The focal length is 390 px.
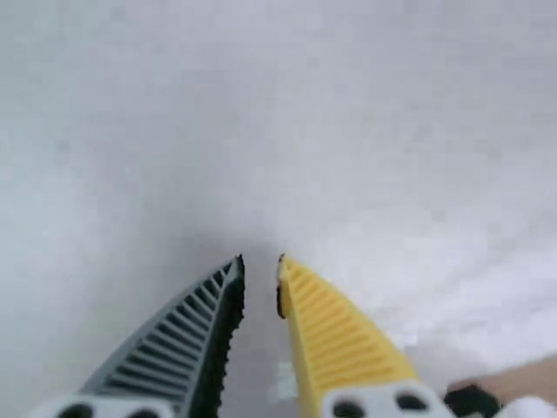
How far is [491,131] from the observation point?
12.8 cm

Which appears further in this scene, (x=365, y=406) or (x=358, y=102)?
(x=358, y=102)

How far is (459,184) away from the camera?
13.3 centimetres

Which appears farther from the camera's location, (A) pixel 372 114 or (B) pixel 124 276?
(B) pixel 124 276

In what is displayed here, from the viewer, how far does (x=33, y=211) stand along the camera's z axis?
0.548 ft

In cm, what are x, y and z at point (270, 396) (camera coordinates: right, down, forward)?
(-0.3, 7.9, 16.7)

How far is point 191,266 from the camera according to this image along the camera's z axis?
0.508 feet

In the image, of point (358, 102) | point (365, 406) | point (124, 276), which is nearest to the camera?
point (365, 406)

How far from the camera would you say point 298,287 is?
11.5cm

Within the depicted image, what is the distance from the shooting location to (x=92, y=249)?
0.17 m

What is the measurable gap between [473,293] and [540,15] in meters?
0.09

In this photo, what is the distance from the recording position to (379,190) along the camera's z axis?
139 millimetres

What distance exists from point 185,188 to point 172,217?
0.043 ft

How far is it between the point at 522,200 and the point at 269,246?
0.09 meters

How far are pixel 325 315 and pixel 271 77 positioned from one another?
2.99 inches

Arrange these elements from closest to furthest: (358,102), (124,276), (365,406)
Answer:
(365,406) < (358,102) < (124,276)

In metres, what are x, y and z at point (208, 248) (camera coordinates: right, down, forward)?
(-0.026, 0.015, 0.150)

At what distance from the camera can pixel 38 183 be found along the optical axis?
163 mm

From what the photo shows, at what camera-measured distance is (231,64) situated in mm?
129

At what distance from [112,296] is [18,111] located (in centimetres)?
8.4

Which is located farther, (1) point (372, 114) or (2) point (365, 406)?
(1) point (372, 114)

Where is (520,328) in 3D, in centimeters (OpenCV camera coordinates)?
(8.6, 4.2, 14.0)
